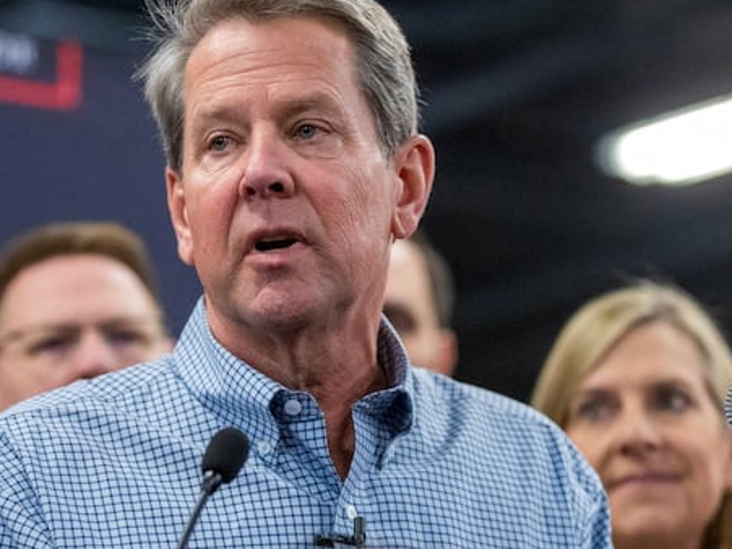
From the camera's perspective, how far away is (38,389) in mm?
7475

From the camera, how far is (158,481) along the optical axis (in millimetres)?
4368

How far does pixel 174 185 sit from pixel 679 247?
689 inches

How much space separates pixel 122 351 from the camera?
24.8ft

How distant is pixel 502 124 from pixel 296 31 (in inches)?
583

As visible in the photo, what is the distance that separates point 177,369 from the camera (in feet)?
15.4

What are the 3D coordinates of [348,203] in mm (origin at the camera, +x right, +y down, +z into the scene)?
(-22, -87, 4661)

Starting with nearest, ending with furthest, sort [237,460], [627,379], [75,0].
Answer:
[237,460], [627,379], [75,0]

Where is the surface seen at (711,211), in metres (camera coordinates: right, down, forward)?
(1.97, -0.36, 21.44)

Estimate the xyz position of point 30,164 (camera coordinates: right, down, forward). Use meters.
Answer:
(-0.81, -0.26, 9.08)

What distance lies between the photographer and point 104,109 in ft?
30.7

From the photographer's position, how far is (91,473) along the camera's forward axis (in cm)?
431

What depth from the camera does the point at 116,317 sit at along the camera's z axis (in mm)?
7618

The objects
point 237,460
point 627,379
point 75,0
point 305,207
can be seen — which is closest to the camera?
point 237,460

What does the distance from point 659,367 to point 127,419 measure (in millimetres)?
3145

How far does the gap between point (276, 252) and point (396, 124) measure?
1.73ft

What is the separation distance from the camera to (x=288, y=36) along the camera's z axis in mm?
4745

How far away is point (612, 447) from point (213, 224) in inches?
114

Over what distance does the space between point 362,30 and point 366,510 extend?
2.28 feet

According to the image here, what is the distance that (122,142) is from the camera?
9266mm

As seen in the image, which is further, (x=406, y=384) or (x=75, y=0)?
(x=75, y=0)

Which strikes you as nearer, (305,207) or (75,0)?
(305,207)

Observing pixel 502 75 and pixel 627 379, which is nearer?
pixel 627 379
